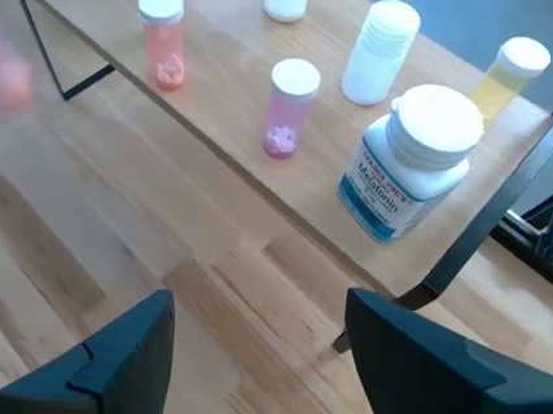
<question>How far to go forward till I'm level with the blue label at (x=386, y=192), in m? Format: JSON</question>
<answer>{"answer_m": 0.117}</answer>
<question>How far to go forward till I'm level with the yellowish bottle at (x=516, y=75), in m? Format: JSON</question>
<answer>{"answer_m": 0.164}</answer>
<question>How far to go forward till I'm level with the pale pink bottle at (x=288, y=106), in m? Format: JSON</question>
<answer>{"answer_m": 0.146}</answer>
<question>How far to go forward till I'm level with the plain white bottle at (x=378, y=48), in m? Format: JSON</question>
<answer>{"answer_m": 0.186}</answer>
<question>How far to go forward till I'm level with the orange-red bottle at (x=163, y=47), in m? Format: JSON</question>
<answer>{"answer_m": 0.198}</answer>
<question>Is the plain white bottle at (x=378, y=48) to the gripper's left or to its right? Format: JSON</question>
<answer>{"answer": "right"}</answer>
